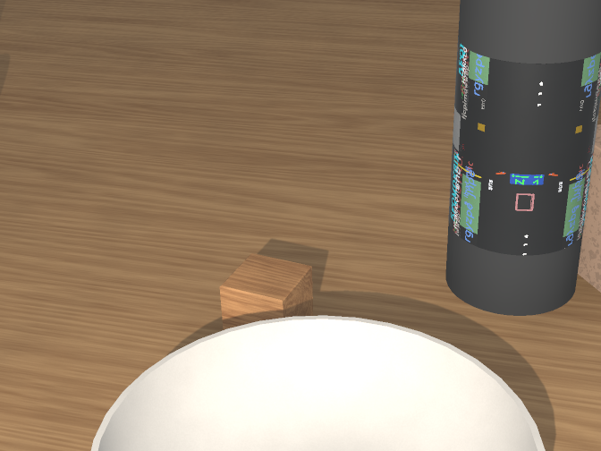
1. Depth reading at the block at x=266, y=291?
approx. 52.0cm
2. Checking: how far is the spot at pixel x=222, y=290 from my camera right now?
approx. 52.7cm
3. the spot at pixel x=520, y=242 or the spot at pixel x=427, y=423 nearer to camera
the spot at pixel x=427, y=423
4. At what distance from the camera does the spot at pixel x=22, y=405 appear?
approx. 50.2cm
